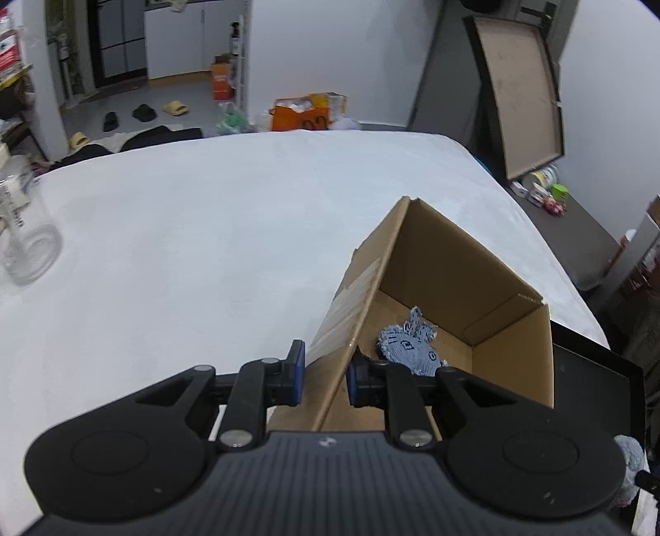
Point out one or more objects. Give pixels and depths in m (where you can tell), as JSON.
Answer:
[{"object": "open cardboard box", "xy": [466, 272], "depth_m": 0.219}, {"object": "blue denim soft toy", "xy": [408, 349], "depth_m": 0.207}, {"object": "clear glass jar", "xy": [23, 235]}]

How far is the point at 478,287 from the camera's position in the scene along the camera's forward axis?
223 millimetres

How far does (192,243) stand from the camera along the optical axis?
1.183ft

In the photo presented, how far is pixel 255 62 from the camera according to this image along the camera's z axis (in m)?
1.118

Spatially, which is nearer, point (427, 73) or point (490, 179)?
point (490, 179)

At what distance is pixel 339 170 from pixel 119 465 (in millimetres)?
505

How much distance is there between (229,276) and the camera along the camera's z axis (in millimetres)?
336

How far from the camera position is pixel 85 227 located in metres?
0.355

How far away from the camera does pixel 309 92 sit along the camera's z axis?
1296mm

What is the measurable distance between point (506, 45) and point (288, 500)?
0.883 m

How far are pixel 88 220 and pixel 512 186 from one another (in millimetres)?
869

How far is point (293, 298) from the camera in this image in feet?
1.075

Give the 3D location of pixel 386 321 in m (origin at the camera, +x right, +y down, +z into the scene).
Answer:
(0.048, 0.036, 0.239)

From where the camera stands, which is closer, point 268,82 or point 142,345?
point 142,345

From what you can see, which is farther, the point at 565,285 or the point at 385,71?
the point at 385,71

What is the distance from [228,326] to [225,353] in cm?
3.0

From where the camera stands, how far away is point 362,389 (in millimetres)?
94

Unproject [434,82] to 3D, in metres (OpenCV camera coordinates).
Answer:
(0.562, -0.991, 1.282)
